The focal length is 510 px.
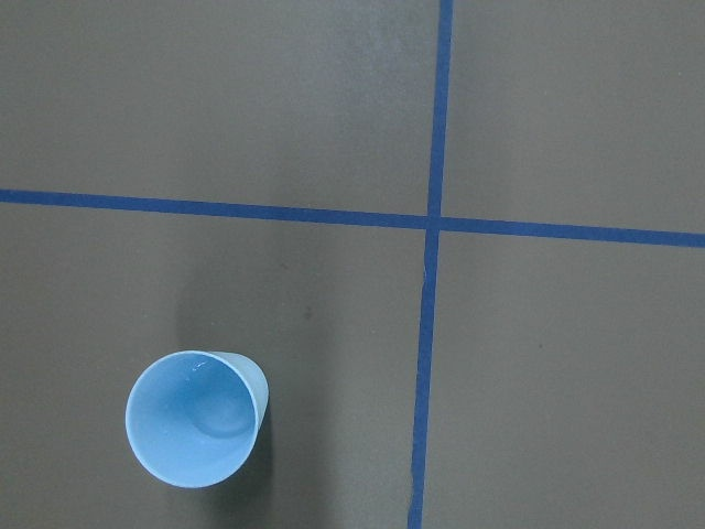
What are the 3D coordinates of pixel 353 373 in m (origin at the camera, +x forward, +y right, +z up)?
(0.375, 0.000, -0.081)

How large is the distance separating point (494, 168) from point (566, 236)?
0.074m

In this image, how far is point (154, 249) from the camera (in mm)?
384

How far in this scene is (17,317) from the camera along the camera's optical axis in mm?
383

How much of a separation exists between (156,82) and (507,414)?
364mm

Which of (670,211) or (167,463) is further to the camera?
(670,211)

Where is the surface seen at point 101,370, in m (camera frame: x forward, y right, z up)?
(0.380, -0.188, -0.081)

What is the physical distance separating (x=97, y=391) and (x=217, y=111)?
22.9 cm

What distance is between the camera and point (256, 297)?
380 millimetres

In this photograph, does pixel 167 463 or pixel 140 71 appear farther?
pixel 140 71

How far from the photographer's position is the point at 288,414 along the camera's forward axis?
37.5cm

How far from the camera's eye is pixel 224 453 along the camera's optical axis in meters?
0.338

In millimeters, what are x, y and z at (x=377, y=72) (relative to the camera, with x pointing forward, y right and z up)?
(387, 19, 145)

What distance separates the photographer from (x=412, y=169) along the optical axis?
15.06 inches

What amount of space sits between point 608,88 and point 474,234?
150mm

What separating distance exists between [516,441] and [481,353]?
6.8 centimetres

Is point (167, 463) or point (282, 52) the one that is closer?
point (167, 463)

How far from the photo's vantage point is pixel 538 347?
372mm

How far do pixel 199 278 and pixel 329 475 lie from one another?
0.572 ft

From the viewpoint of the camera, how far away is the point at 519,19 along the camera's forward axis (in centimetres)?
38.7

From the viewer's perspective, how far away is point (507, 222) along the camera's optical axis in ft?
1.241
